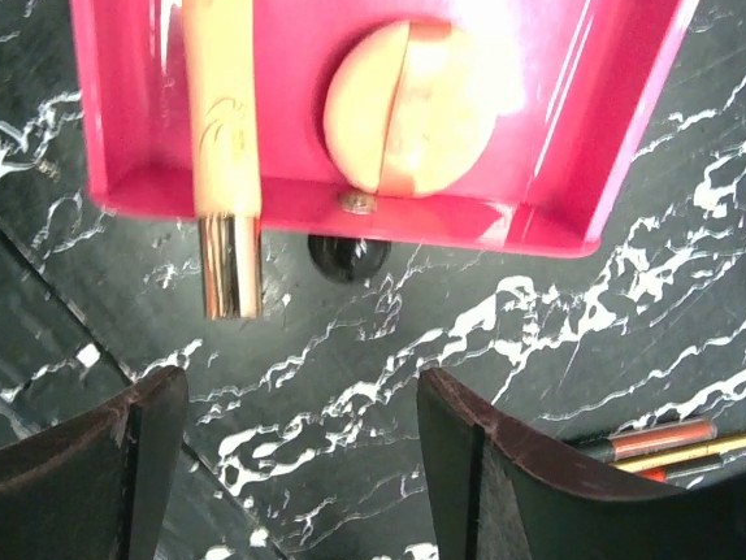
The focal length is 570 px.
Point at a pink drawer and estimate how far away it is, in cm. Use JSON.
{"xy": [558, 150], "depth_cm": 20.7}
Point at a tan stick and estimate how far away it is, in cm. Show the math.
Location: (224, 138)
Edge pixels: (192, 156), (257, 154)
Size in the image = sqrt((257 - 192)^2 + (156 - 154)^2) = 65 px
True size ≈ 1.8 cm
Distance = focal length * true size / size in the image = 570 * 1.8 / 65 = 15.8 cm
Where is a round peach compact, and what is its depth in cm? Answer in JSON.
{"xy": [407, 109], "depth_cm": 18.5}
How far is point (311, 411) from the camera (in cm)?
32.9
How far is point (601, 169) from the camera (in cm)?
19.0
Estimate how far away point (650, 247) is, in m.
0.301
